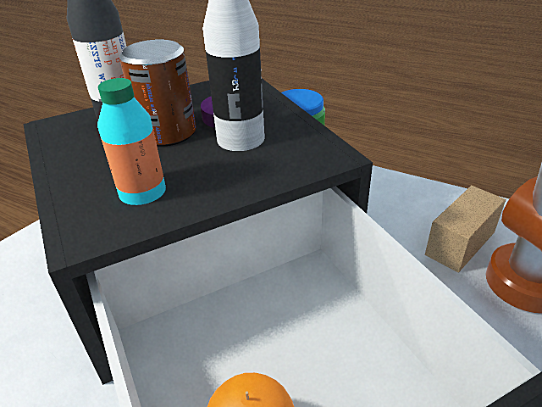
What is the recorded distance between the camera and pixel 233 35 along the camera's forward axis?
1.529ft

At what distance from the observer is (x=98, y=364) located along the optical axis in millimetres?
489

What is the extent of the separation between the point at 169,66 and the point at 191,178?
0.418 feet

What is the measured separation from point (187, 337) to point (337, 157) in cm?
27.5

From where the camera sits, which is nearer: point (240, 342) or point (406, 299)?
point (406, 299)

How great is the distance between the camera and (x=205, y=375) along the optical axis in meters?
0.494

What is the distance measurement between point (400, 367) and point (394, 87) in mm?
2306

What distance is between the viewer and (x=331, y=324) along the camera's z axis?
541 mm

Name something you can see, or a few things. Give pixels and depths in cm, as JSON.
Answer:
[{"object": "can", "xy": [161, 87], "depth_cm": 51.7}, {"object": "bottle", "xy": [129, 143], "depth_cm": 43.0}, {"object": "box", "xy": [464, 227], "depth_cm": 59.9}]

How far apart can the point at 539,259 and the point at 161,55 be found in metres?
0.497

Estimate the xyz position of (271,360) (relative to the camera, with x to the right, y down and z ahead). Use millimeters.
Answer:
(0, 174, 505)

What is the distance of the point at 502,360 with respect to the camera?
1.249 feet

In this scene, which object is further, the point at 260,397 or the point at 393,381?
the point at 393,381

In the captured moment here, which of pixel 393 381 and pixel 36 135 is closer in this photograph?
pixel 393 381

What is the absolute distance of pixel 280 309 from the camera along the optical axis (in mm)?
560

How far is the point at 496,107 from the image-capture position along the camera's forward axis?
233.6 cm

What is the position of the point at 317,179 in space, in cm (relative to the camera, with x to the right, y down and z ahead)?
(5.0, -2.6, 49.7)

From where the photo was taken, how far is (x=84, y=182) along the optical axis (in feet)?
1.672
